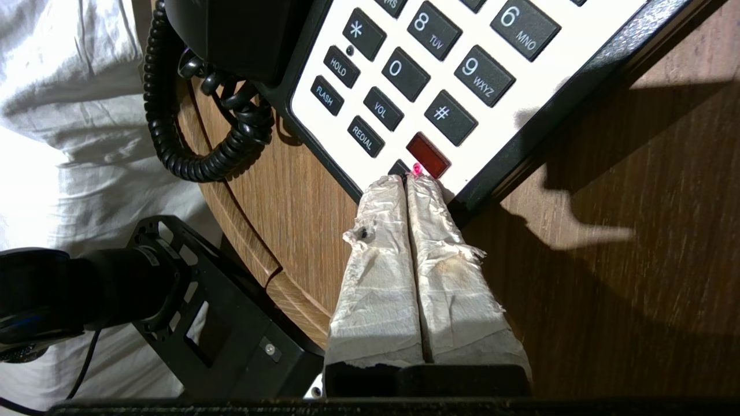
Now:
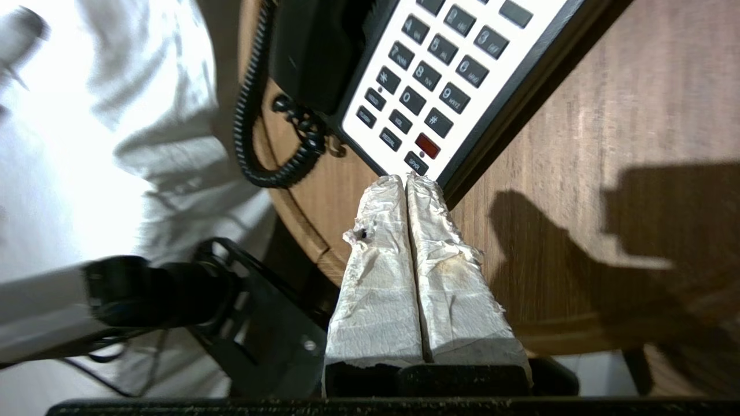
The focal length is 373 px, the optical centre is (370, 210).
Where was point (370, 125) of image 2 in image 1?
[333, 109]
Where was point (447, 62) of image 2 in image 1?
[476, 7]
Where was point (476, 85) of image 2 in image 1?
[531, 57]
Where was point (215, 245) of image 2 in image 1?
[160, 224]
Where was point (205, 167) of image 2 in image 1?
[137, 132]
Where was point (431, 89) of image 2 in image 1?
[441, 56]
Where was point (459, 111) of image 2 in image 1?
[490, 101]
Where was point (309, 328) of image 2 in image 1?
[268, 328]
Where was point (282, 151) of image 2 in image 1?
[216, 130]
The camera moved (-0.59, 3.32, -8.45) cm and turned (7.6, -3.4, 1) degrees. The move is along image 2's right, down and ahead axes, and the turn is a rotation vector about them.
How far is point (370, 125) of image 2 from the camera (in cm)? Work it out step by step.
In image 1: (333, 109)
Lens distortion: small
Corrected for the turn = (333, 109) rotated by (-7.6, 3.4, -1) degrees = (355, 161)
Parallax in y = 161 - 125 = 36 px
Pixels from centre = 161 - 210 = -49 px
Depth = (focal length * move down - pixels from centre * move ahead) / parallax = (373 * 3.32 - (-49) * (-8.45)) / 36 = (1238.36 - 414.05) / 36 = 824.31 / 36 = 22.9 cm
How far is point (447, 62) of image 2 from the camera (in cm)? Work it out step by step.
In image 1: (476, 7)
Lens distortion: small
Corrected for the turn = (476, 7) rotated by (-7.6, 3.4, -1) degrees = (490, 62)
Parallax in x = 490 - 447 = 43 px
Pixels from centre = 490 - 370 = 120 px
Depth = (focal length * move right - pixels from centre * move ahead) / parallax = (373 * (-0.59) - 120 * (-8.45)) / 43 = (-220.07 - (-1014)) / 43 = 793.93 / 43 = 18.5 cm
